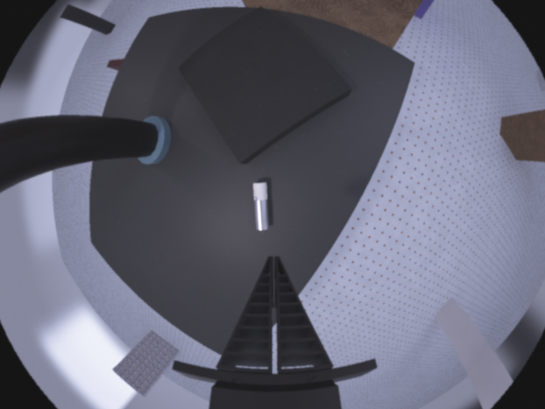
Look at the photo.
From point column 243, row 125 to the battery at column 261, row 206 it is 4.3 in.
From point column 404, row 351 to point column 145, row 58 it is 88.6 in.
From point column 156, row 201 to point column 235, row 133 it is 8.4 in.
